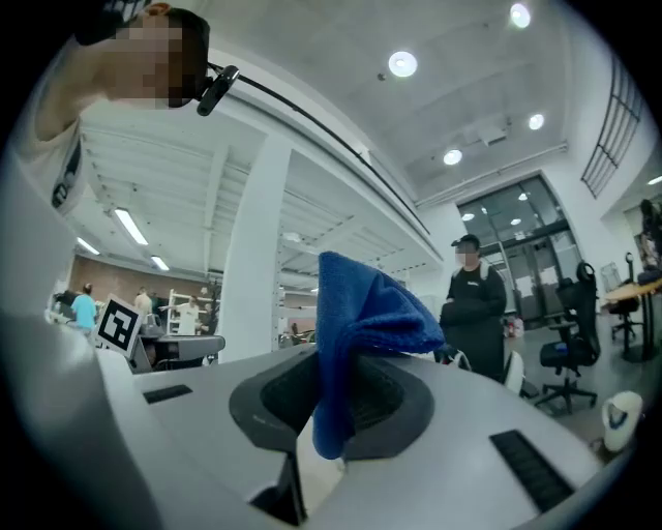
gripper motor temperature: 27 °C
Prompt: In this image, which is closer: pixel (380, 143) or the person @ (474, 301)?
Response: person @ (474, 301)

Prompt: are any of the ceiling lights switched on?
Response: yes, several are on

Prompt: Find the distance between pixel (279, 244) and the camera. Use feet. Digits only.
Response: 2.8

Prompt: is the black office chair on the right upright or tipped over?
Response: the chair is standing upright on its base.

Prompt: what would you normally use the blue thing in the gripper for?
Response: it looks like a cloth, which is normally used for wiping or drying things.

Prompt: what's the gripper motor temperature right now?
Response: 27 °C

